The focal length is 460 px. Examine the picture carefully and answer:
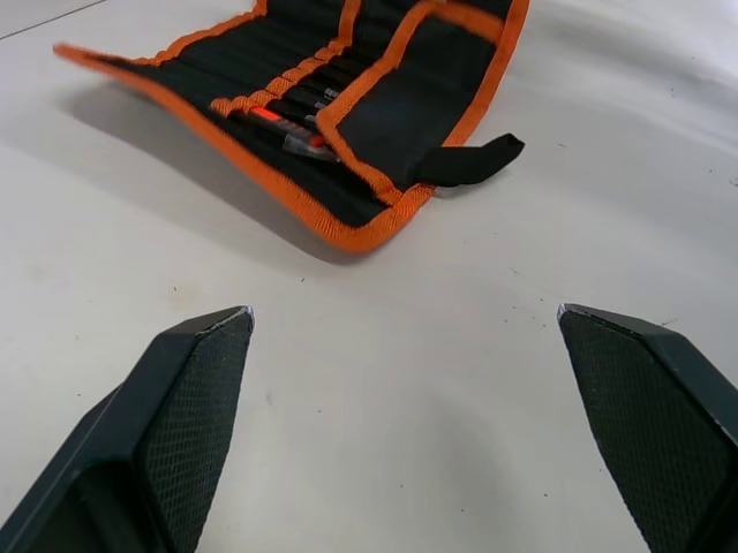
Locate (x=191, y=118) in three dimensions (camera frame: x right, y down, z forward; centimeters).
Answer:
(-6.9, -6.1, 17.7)

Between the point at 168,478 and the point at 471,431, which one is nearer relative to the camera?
the point at 168,478

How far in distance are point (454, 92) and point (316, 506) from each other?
20.8cm

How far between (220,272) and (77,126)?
0.381 feet

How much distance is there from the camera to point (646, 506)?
0.071 meters

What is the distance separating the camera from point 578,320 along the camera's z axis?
0.095 meters

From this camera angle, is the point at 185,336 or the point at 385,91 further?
the point at 385,91

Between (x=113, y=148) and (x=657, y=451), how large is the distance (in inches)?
9.06

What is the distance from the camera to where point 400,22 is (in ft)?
0.811

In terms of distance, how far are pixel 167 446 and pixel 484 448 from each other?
0.096m

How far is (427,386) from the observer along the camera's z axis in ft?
0.478

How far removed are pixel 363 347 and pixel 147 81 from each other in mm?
140

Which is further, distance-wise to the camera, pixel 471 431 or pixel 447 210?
pixel 447 210

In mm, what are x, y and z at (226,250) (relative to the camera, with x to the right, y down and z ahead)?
(-56, -9, 179)

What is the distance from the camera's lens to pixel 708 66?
331 mm

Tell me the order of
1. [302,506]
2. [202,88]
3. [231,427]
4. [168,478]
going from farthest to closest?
[202,88] > [302,506] > [231,427] > [168,478]

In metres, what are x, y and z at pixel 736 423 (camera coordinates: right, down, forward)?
(0.048, 0.019, 0.058)

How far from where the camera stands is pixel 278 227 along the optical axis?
0.626 ft

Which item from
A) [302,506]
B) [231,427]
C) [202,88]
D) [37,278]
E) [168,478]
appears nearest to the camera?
[168,478]

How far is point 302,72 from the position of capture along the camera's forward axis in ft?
0.774

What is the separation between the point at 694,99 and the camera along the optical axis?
0.974ft

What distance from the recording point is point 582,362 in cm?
9.2

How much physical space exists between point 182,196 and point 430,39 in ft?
0.510
